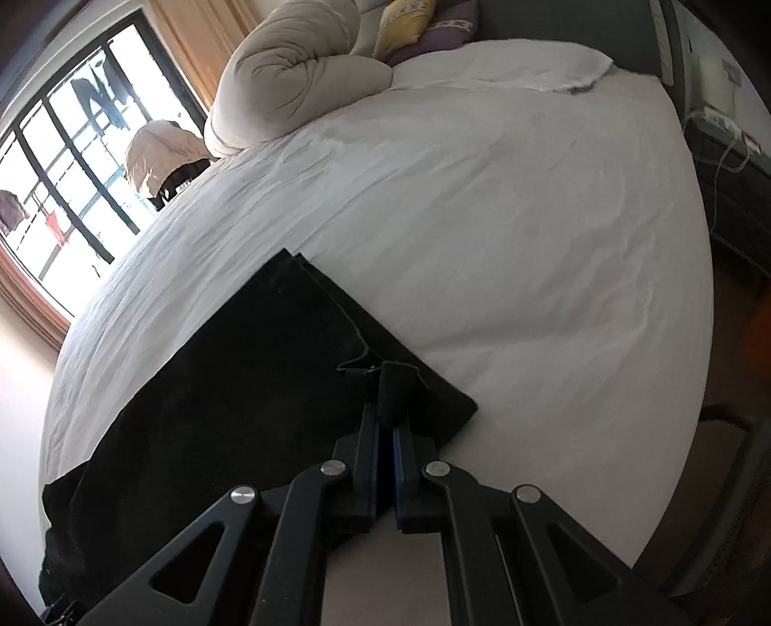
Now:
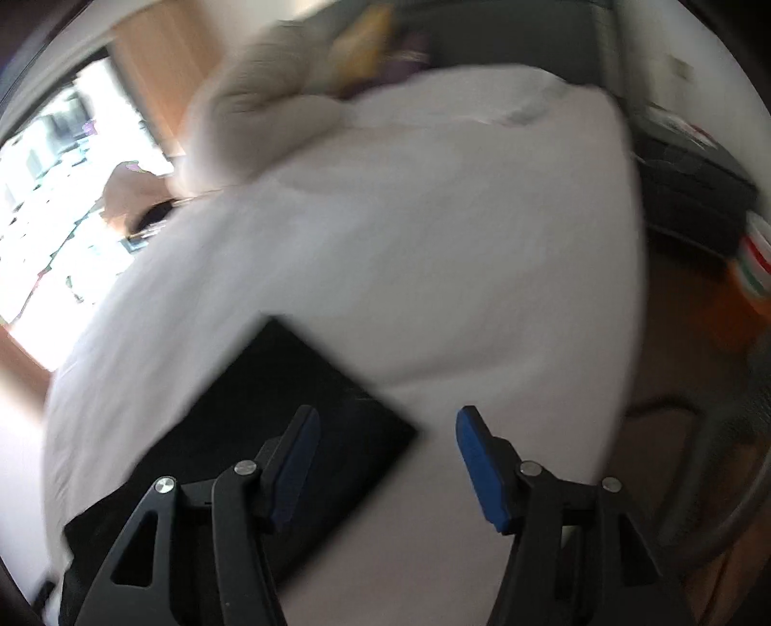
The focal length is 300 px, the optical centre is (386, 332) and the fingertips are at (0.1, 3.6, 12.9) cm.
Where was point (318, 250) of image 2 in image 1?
[357, 194]
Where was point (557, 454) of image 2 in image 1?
[650, 449]
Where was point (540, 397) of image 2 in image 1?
[634, 384]
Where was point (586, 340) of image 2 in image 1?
[678, 323]
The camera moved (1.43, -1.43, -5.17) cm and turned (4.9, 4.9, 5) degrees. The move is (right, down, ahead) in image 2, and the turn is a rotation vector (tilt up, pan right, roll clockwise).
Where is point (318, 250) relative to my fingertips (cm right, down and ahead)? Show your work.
Match in image 1: (357, 194)
Lens distortion: too large to triangulate
Depth by eye ≈ 34.5 cm
Right of the camera ≈ -8.2 cm
Down from the camera ≈ -9.9 cm
Offset = (right, down, depth) - fingertips = (-8.2, -9.9, 34.5) - (0.1, 3.6, 12.9) = (-8.3, -13.5, 21.6) cm
Would closing now pinch that exact spot? no
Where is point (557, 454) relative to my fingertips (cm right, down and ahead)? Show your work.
Match in image 1: (650, 449)
Lens distortion: too large to triangulate
Depth by eye ≈ 14.6 cm
Right of the camera ≈ 10.1 cm
Down from the camera ≈ 7.3 cm
Offset = (right, down, depth) - fingertips = (10.1, 7.3, 14.6) - (0.1, 3.6, 12.9) = (10.0, 3.7, 1.7) cm
Would closing now pinch that exact spot? no
